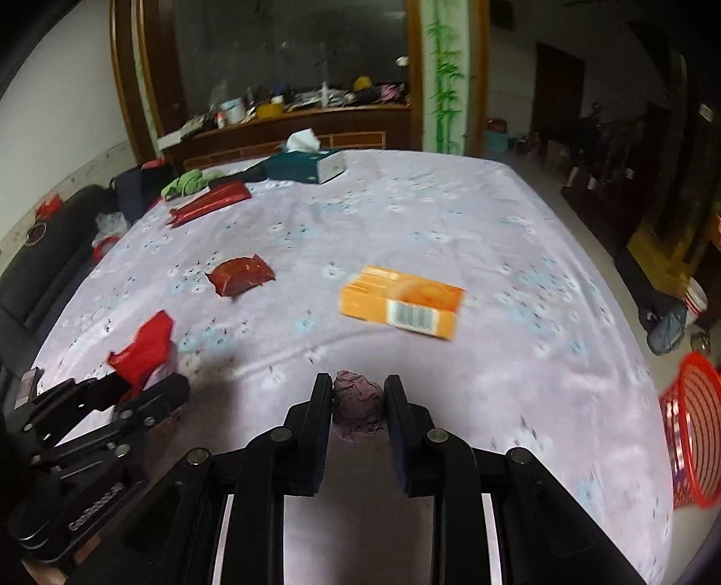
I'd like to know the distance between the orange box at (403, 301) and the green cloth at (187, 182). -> 614 mm
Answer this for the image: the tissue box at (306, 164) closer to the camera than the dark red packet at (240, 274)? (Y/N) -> N
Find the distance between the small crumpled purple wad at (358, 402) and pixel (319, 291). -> 188 mm
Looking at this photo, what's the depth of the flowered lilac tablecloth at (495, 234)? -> 342 mm
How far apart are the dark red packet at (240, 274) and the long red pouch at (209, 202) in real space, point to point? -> 298 mm
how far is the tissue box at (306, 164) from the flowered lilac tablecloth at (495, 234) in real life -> 351 mm
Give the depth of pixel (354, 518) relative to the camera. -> 140 mm
